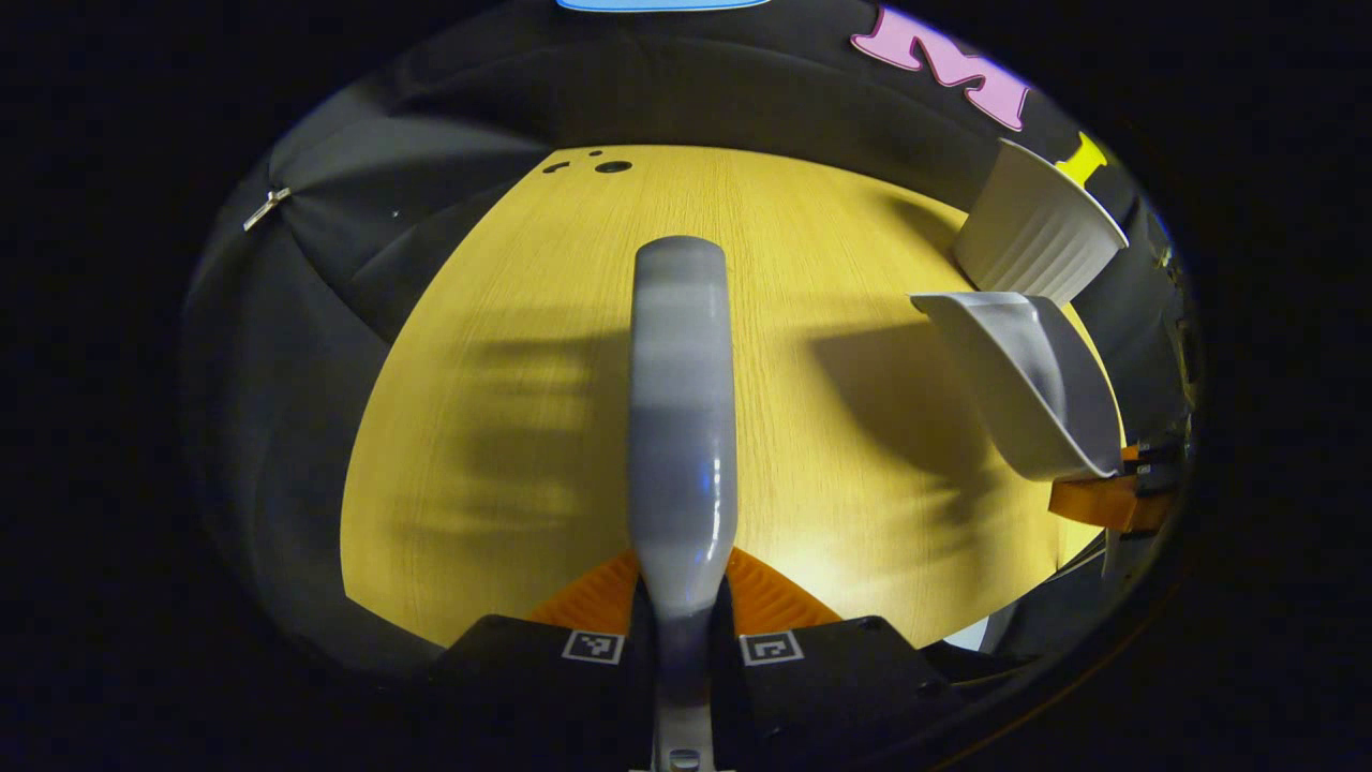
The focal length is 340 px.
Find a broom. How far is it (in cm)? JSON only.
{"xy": [682, 407], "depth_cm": 10.3}
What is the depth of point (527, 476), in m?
0.194
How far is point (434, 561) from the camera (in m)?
0.158
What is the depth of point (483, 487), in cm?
18.8
